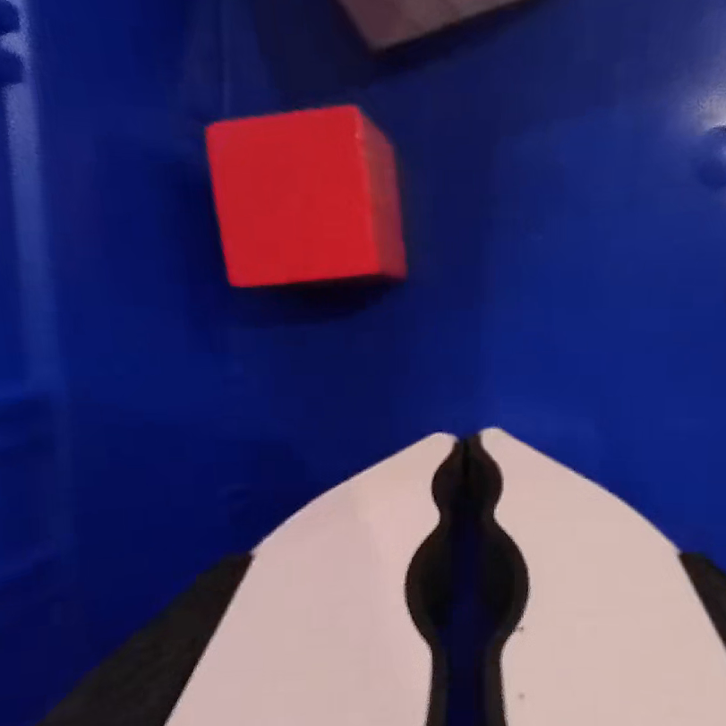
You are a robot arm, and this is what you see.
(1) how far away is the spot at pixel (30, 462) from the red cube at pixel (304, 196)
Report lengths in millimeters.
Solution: around 57 millimeters
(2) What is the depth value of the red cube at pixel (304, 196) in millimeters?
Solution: around 124 millimeters
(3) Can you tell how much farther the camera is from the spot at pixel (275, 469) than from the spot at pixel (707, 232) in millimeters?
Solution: around 24 millimeters
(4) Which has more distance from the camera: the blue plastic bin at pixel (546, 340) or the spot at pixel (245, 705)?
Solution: the blue plastic bin at pixel (546, 340)
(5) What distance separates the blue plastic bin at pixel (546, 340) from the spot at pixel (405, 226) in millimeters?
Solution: around 35 millimeters
